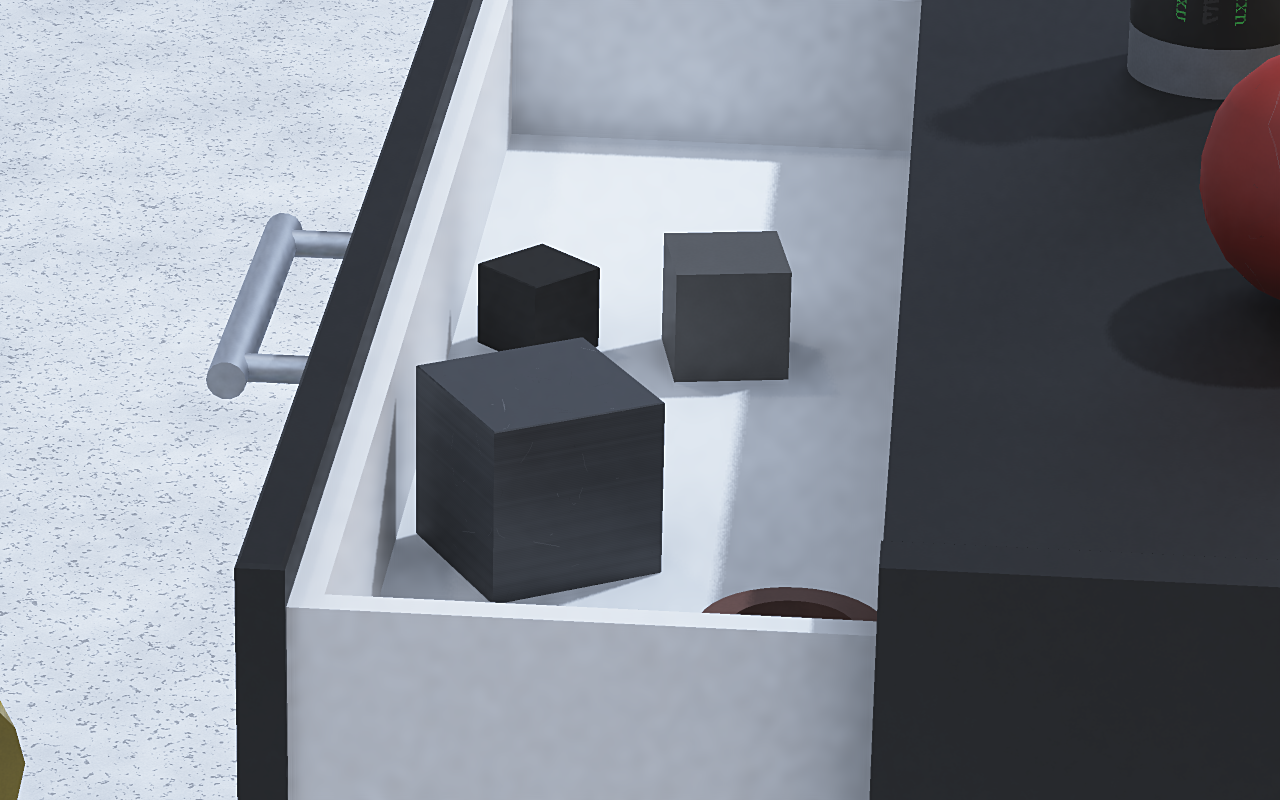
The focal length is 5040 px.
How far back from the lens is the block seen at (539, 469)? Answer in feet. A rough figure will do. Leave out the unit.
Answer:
4
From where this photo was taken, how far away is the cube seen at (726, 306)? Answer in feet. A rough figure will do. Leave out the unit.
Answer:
5
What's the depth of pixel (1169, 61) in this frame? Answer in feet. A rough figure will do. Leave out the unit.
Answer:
5
